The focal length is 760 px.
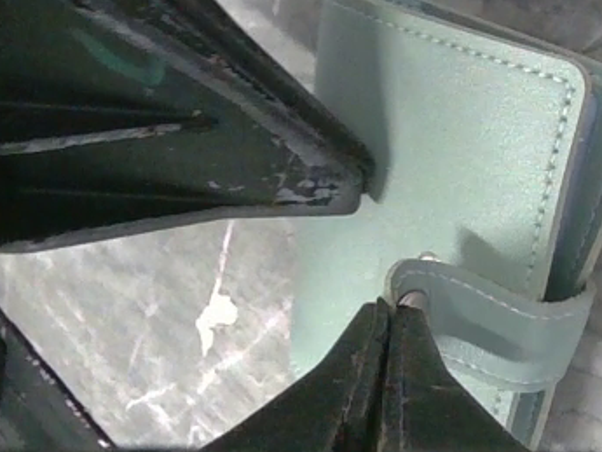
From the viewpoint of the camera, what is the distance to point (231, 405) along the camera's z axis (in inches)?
11.11

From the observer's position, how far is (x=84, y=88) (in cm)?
14.7

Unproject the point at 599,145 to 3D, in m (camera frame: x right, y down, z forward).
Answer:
(0.055, -0.015, 0.132)

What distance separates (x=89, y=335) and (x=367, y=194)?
0.717 feet

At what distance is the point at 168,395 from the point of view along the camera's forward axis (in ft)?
1.033

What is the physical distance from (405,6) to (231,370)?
15.7 centimetres

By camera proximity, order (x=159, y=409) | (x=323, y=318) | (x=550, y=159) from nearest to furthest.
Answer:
(x=550, y=159) < (x=323, y=318) < (x=159, y=409)

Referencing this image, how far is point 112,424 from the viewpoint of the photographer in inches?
14.30

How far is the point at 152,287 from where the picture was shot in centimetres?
29.8

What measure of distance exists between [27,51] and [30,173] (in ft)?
0.090

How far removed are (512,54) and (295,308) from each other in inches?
3.83

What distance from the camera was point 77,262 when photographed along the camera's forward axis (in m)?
0.339

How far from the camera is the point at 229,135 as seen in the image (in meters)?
0.154

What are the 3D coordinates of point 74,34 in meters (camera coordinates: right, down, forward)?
(-0.039, -0.034, 0.140)

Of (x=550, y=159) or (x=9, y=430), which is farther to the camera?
(x=9, y=430)

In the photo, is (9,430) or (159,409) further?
(9,430)

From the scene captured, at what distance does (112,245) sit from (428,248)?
0.594ft

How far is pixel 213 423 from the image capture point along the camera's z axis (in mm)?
296

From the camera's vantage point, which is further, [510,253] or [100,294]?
[100,294]

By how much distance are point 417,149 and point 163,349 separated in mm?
182

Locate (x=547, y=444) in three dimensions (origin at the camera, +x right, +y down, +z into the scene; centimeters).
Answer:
(6.1, 5.4, 18.0)

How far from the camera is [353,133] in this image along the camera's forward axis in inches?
6.63

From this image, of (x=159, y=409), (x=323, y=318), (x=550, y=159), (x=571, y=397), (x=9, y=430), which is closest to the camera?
(x=550, y=159)
